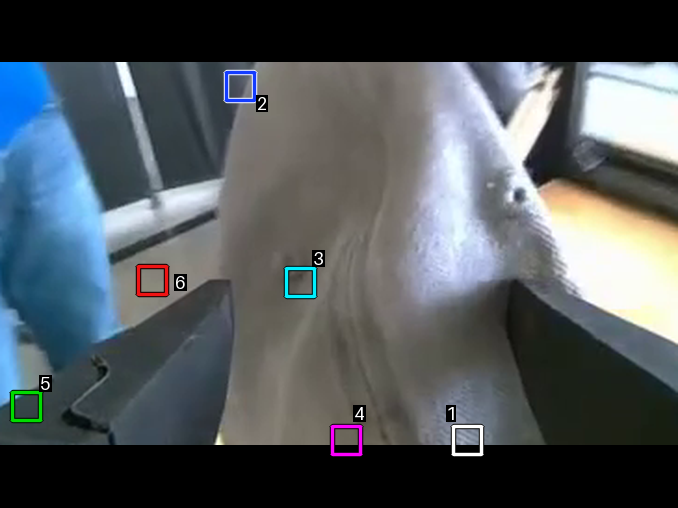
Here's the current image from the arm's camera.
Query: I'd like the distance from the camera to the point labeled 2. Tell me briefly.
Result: 222.2 centimetres.
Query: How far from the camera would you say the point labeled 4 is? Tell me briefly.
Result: Around 12.3 centimetres.
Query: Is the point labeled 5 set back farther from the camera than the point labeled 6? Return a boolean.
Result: false
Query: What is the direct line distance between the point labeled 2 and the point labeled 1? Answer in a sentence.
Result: The distance is about 224.7 centimetres.
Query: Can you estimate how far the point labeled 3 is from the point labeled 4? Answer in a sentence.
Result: I'd say 3.3 centimetres.
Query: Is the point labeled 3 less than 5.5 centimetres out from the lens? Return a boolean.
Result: false
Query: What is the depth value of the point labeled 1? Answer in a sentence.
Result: It's about 11.3 centimetres away.
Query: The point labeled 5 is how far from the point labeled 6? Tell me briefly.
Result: ~196.9 centimetres
